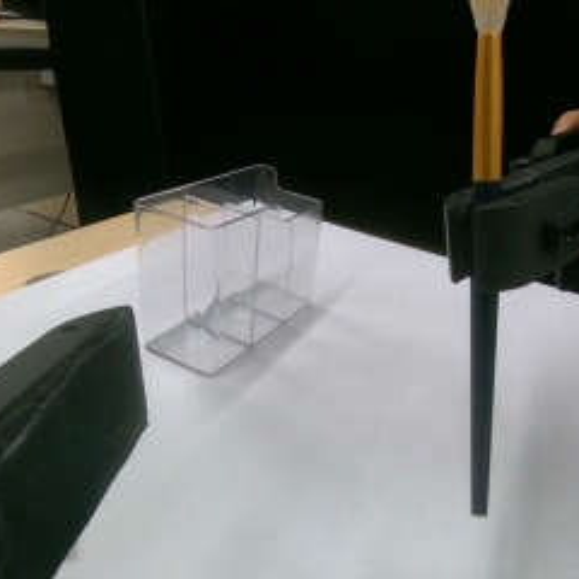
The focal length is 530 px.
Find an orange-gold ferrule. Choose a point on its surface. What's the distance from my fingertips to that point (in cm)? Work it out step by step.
Where the fingertips would meet: at (390, 324), depth ≈ 11.4 cm
Orange-gold ferrule: at (488, 90), depth ≈ 12.9 cm
Forward = object depth − fingertip depth = 12.9 − 11.4 = 1.5 cm
Right of the fingertips ≈ 2.6 cm
Down from the fingertips ≈ -5.7 cm
Straight-line distance = √(forward² + right² + down²) = √(1.5² + 2.6² + (-5.7)²) = 6.4 cm
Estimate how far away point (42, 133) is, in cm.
155.9
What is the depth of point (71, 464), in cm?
6.6
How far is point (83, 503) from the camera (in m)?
0.07
